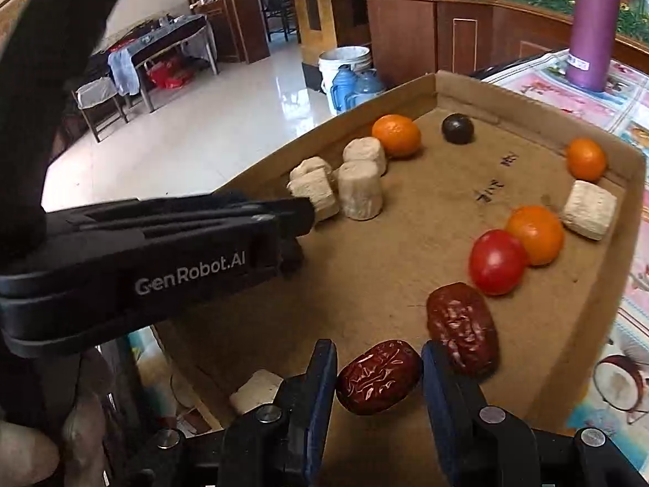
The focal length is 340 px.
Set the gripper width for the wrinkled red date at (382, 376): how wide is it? Roughly 2.1 centimetres
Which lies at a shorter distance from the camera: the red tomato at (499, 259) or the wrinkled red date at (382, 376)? The wrinkled red date
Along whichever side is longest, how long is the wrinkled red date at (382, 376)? Roughly 3.2 centimetres
